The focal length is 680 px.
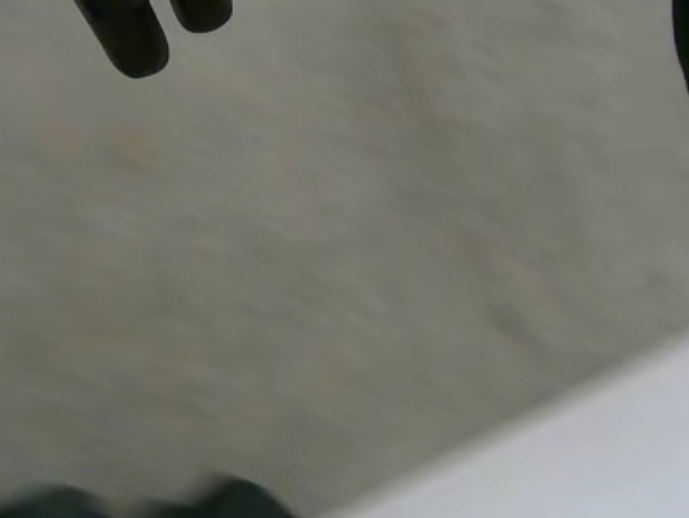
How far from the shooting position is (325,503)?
682 millimetres

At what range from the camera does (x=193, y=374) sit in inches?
26.09

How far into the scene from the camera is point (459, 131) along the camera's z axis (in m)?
0.69

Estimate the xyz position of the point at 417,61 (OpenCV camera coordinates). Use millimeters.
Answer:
(75, -203, 687)

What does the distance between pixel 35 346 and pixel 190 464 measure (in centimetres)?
17.7

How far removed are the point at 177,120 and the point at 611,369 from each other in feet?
1.70

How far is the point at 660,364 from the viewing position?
71.6 centimetres

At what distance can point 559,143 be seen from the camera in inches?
27.98

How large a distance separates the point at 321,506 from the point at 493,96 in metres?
0.45

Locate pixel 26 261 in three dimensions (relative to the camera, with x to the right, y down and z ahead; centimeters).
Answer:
(-28.6, 0.1, 64.0)

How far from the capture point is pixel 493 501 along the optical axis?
58.4 centimetres

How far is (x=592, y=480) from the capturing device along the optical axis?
54.1 cm

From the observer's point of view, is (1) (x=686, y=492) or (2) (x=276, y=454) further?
(2) (x=276, y=454)

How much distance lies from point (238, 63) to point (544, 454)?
1.545ft

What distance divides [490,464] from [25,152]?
521 millimetres

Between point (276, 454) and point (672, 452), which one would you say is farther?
point (276, 454)

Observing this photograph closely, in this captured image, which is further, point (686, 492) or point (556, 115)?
point (556, 115)

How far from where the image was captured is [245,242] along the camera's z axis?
0.67 m

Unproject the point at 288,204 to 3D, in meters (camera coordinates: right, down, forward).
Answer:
(-0.053, -0.054, 0.671)

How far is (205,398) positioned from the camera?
26.17 inches

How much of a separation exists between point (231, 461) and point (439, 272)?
0.891ft
